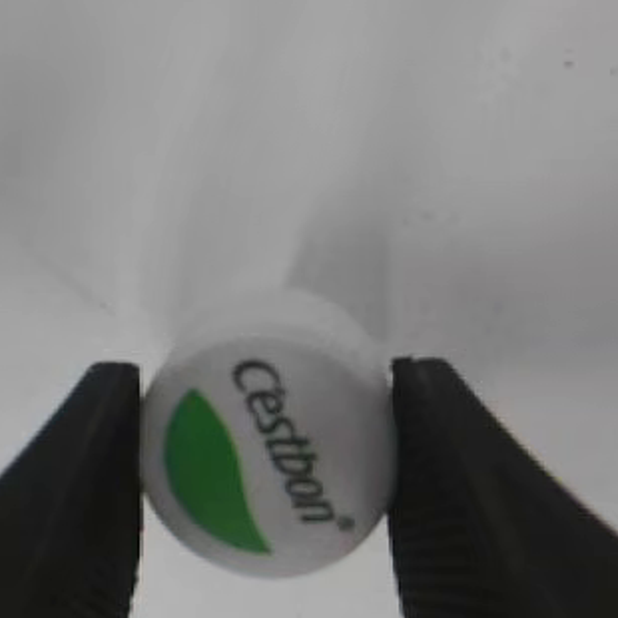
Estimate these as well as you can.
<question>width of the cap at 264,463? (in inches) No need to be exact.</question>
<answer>1 inch or so.</answer>
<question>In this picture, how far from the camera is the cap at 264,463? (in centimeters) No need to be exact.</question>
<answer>11 centimeters.</answer>
